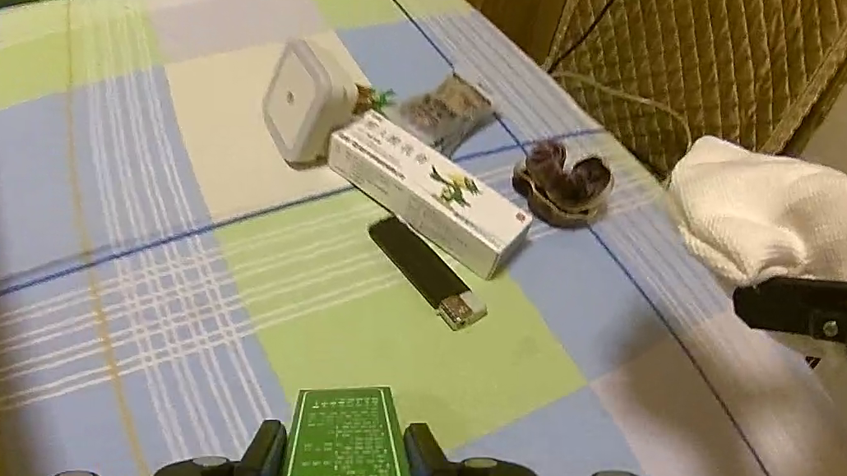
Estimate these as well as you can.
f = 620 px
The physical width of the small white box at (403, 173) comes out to 4.6 cm.
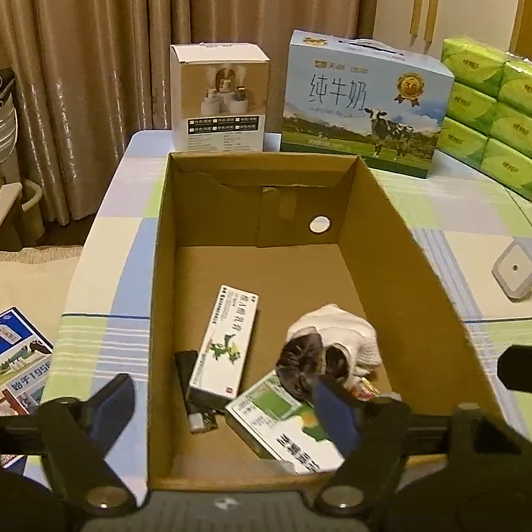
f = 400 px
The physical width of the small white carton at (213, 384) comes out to 3.8 cm.
